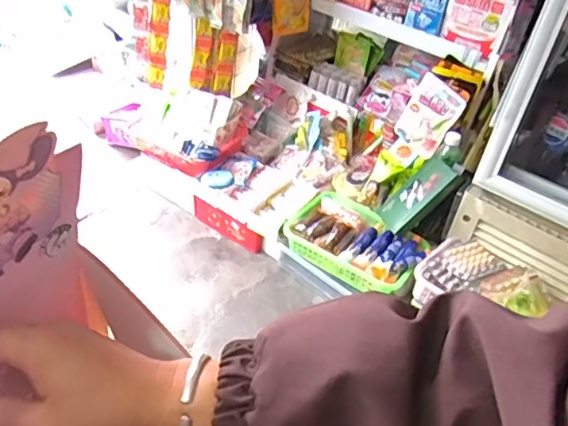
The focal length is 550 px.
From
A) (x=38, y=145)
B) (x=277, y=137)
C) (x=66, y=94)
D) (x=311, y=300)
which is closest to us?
(x=38, y=145)

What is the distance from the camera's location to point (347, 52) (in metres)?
1.49

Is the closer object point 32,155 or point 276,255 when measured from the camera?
point 32,155

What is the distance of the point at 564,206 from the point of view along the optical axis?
3.440 feet

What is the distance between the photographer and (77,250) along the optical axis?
388mm

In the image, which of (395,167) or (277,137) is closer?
(395,167)

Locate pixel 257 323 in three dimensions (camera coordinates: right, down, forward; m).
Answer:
(-0.056, 0.235, 1.173)

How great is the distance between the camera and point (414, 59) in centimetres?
141.4

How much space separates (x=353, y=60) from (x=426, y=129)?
0.35 meters

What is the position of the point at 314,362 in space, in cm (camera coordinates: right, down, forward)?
(1.6, 7.7, 28.7)

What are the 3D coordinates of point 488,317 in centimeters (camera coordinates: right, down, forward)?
(10.7, 5.5, 29.7)

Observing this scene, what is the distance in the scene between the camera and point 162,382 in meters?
0.33

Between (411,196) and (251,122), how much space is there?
1.662 ft

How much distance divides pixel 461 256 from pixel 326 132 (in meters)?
0.50

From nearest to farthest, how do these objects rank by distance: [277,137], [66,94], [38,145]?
[38,145]
[277,137]
[66,94]

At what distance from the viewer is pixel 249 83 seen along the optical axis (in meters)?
1.61

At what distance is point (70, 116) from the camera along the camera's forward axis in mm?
1857

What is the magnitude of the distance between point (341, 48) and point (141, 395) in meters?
1.32

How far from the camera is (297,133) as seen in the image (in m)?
1.44

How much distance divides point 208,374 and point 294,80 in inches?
49.73

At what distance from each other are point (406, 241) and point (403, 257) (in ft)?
0.14

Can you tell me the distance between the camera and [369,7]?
131.7cm

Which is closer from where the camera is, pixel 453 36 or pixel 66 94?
pixel 453 36
